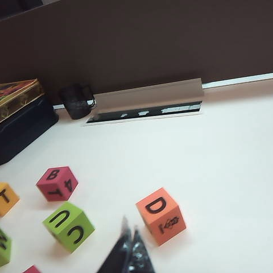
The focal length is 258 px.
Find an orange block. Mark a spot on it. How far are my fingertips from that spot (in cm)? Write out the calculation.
Where the fingertips would meet: at (131, 236), depth ≈ 9.6 cm
Orange block: at (161, 215), depth ≈ 36.5 cm
Forward = object depth - fingertip depth = 36.5 - 9.6 = 26.9 cm
Right of the fingertips ≈ 1.7 cm
Down from the fingertips ≈ 7.6 cm
Distance = √(forward² + right² + down²) = √(26.9² + 1.7² + 7.6²) = 28.0 cm
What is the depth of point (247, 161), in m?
0.48
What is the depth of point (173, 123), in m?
0.68
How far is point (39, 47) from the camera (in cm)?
85.9
